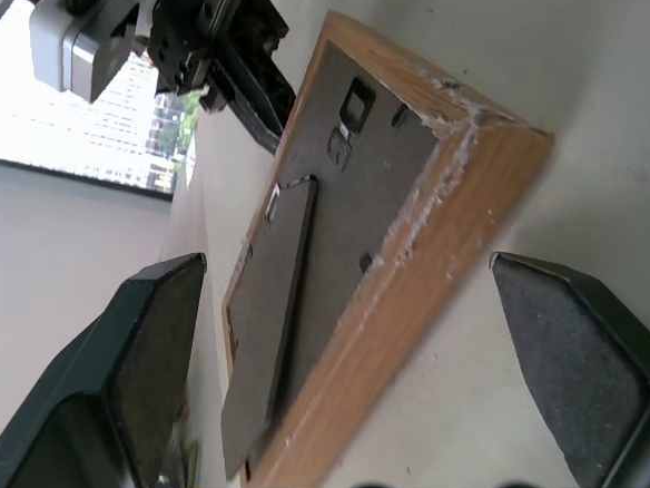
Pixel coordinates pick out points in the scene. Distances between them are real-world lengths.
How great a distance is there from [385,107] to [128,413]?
0.099m

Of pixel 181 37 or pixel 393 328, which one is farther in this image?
pixel 181 37

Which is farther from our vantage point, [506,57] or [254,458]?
[254,458]

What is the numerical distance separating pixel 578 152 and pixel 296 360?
100mm

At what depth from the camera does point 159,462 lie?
74 mm

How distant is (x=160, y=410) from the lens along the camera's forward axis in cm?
7.5

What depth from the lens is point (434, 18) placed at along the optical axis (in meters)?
0.150

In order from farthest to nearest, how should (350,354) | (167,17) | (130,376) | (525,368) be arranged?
(167,17), (350,354), (525,368), (130,376)

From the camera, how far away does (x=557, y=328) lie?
7.8 cm

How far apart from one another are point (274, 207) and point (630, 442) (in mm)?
148

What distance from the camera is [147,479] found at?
6.8cm

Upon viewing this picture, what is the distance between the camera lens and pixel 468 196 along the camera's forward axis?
0.098 metres

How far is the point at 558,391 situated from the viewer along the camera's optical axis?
0.078 meters

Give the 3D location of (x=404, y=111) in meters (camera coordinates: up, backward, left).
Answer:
(0.034, -0.112, -0.020)

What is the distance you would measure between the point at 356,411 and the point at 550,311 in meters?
0.078

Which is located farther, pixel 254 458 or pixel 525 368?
pixel 254 458

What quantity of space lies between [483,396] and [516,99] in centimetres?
7.3

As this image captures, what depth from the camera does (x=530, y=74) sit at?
0.107 m

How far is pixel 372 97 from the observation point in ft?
0.434

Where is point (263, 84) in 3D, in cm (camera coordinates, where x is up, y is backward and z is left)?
(7.6, -20.6, 2.9)

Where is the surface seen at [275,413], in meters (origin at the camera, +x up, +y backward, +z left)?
(-0.059, -0.151, 0.017)

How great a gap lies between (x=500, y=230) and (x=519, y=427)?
0.045 meters

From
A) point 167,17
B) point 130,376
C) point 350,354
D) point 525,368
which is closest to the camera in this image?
point 130,376
